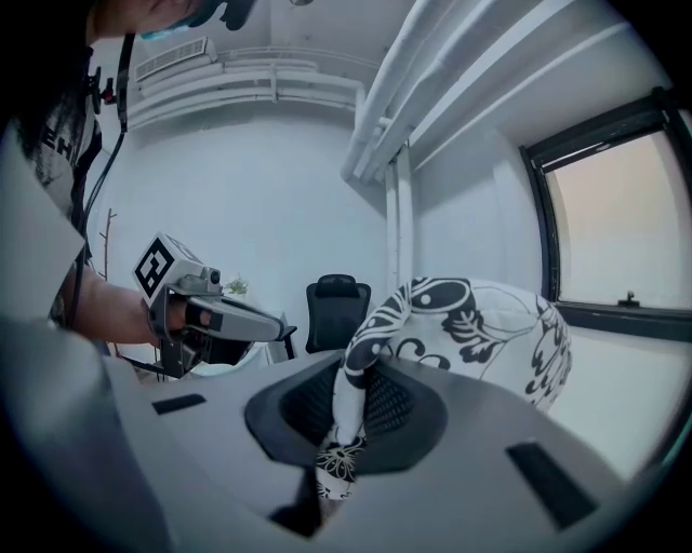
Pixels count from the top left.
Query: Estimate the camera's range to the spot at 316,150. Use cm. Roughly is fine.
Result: About 135 centimeters
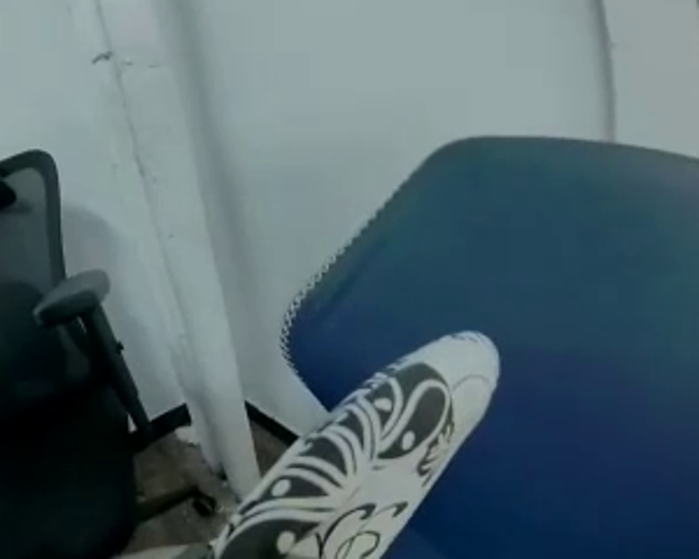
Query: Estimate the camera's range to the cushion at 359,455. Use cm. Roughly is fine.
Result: About 8 centimeters
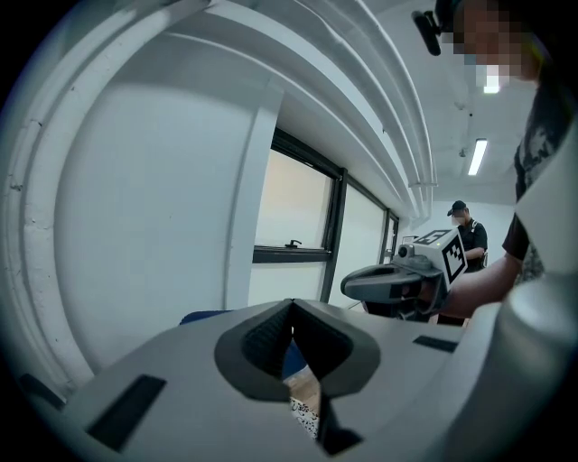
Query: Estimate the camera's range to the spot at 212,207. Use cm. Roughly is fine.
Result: About 44 centimeters
